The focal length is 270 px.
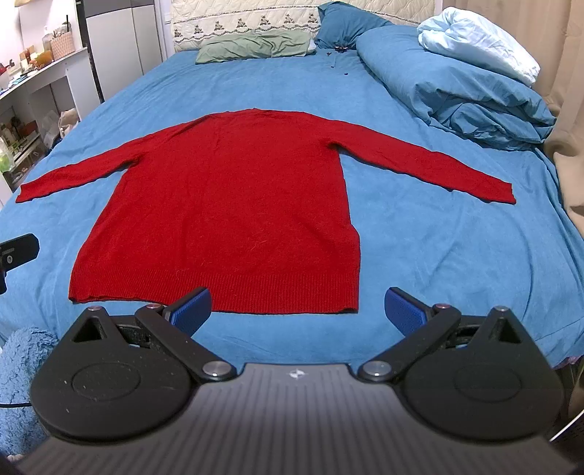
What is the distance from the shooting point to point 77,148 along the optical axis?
63.4cm

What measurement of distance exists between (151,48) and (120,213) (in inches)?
65.80

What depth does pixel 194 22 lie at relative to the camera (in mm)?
1269

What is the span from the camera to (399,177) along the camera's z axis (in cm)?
51.6

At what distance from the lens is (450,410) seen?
42 mm

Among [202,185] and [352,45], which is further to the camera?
[352,45]

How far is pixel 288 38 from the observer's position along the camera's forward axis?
1.37m

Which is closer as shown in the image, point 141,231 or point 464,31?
point 141,231

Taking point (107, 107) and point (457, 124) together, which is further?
point (107, 107)

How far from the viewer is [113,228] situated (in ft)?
1.30

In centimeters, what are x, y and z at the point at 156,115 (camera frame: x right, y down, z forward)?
(-48.2, -41.0, 77.4)

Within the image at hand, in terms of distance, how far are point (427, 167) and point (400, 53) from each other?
20.75 inches

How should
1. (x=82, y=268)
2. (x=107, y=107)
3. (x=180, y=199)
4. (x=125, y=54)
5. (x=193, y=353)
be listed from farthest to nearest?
(x=125, y=54) → (x=107, y=107) → (x=180, y=199) → (x=82, y=268) → (x=193, y=353)

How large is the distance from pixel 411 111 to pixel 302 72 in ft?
2.01

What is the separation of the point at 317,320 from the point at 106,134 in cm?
87.7

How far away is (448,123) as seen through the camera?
0.66 meters

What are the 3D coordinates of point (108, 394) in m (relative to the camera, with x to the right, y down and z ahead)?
(-0.043, 0.036, 0.043)

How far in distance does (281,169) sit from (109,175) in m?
0.42

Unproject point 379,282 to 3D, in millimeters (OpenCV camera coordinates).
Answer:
(109, 62, 354)

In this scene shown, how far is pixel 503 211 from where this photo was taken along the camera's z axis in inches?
17.92

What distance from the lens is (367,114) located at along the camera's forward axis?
74.6 cm

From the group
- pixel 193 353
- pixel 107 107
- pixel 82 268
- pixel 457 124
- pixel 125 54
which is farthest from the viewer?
pixel 125 54

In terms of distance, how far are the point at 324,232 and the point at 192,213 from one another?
0.21 metres
